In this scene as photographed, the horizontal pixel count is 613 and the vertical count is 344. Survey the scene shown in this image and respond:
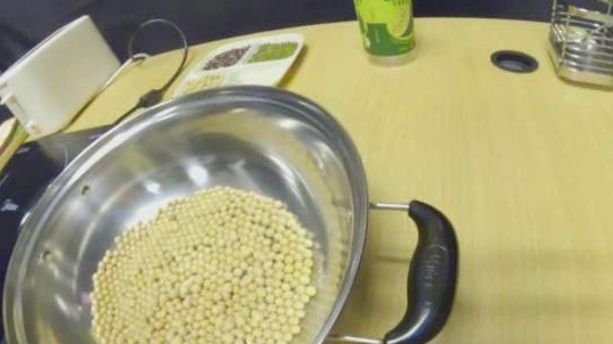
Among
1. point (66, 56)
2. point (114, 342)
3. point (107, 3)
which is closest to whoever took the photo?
point (114, 342)

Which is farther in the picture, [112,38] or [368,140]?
[112,38]

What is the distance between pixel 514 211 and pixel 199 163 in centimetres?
24.3

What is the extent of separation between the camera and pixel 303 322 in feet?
0.632

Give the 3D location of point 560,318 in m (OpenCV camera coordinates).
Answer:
(0.141, 0.090, 0.153)

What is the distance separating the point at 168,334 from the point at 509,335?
0.211m

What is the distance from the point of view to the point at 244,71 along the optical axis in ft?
1.488

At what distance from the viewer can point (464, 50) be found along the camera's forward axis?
1.293 feet

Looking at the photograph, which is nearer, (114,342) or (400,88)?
(114,342)

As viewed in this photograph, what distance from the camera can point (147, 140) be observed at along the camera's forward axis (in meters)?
0.293

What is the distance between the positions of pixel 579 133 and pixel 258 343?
12.23 inches

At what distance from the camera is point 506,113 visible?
29.3cm

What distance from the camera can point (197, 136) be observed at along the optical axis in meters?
0.288

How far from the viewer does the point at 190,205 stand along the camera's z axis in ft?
0.936

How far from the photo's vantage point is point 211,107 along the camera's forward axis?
0.277m

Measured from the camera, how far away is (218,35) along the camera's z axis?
2.403 feet

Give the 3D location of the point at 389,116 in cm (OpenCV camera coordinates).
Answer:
(7.5, -5.9, 33.1)

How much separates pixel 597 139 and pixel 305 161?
0.247 m

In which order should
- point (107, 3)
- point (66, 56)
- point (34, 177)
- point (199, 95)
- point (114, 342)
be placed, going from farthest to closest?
point (107, 3)
point (66, 56)
point (34, 177)
point (199, 95)
point (114, 342)

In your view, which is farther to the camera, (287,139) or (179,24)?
(179,24)

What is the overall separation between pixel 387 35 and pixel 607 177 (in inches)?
10.72

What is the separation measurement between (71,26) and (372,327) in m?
0.729

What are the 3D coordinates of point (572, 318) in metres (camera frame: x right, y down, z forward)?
(0.148, 0.090, 0.150)
